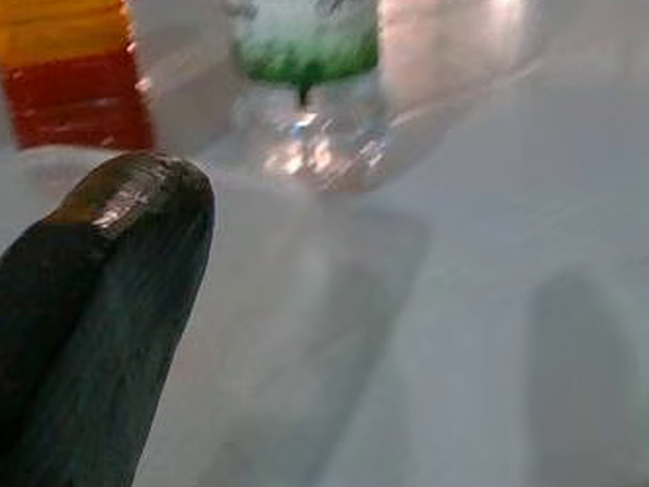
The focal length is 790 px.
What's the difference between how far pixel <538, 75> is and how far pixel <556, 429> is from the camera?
19.4cm
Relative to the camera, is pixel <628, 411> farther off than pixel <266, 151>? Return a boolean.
False
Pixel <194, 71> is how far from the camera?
42.7cm
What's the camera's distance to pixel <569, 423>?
19.8cm
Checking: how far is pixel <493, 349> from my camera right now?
22.3cm
